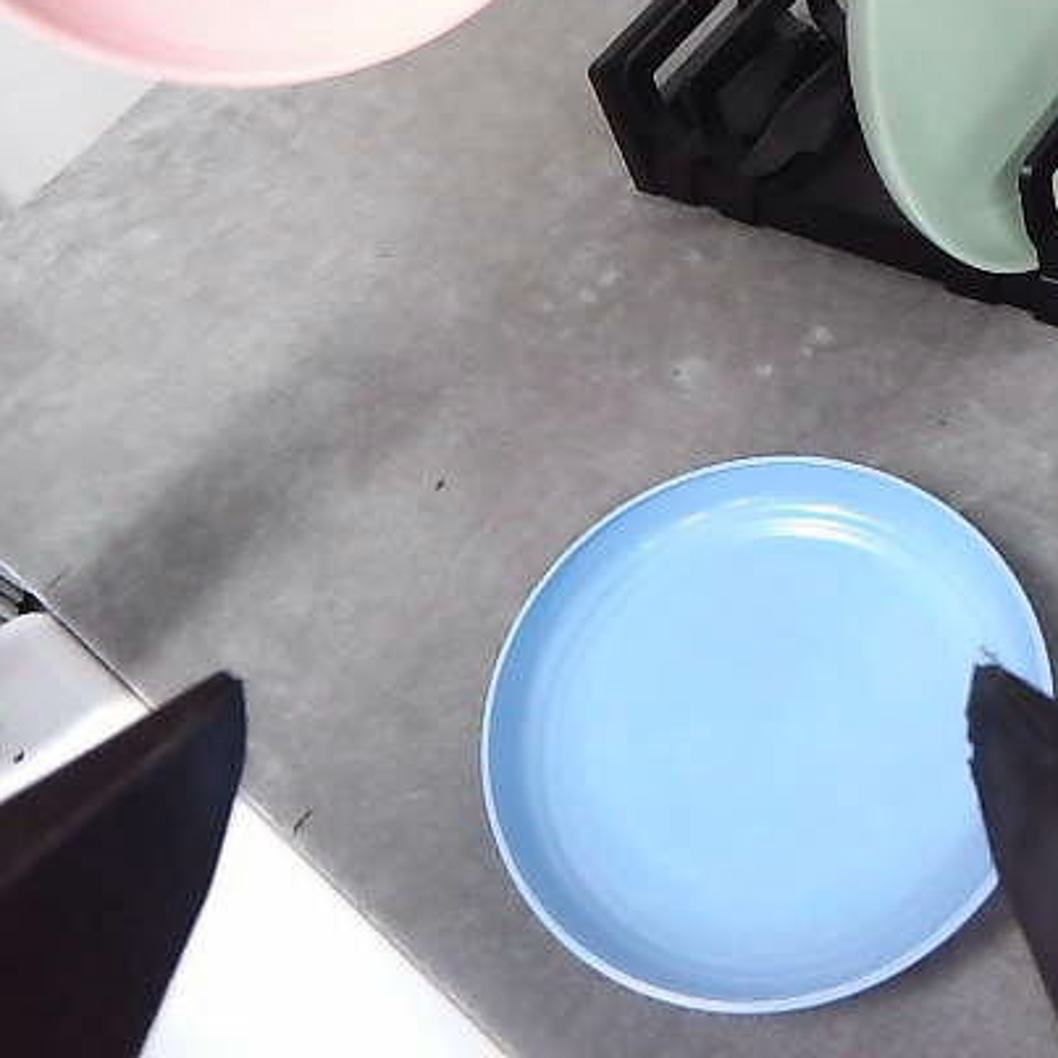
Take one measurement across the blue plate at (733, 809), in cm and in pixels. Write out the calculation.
Real size: about 19.8 cm
Opposite edges: (680, 1004), (833, 464)
Apparent size = sqrt((833 - 680)^2 + (1004 - 464)^2) = 561 px
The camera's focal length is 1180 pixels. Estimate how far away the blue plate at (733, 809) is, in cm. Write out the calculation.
Distance = focal length * real size / apparent size = 1180 * 19.8 / 561 = 41.6 cm
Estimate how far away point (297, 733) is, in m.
0.499
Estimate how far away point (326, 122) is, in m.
0.781
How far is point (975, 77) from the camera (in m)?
0.455
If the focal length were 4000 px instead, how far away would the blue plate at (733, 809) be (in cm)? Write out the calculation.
Distance = focal length * real size / apparent size = 4000 * 19.8 / 561 = 141.2 cm
